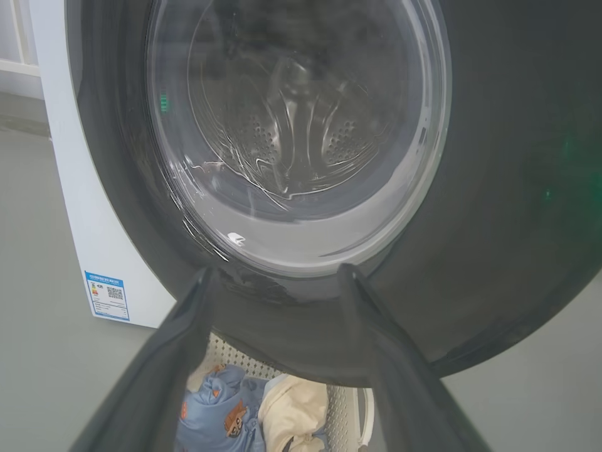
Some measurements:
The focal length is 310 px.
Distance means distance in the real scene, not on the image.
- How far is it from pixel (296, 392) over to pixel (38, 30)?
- 55.3 cm
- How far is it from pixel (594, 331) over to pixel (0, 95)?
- 240.9 cm
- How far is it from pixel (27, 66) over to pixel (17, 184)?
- 56.4 cm
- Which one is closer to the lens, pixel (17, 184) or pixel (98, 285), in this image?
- pixel (98, 285)
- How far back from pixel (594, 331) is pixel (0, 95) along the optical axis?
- 32.0 cm
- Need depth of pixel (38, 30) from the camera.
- 32.0 cm
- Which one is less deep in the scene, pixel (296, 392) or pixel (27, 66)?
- pixel (296, 392)
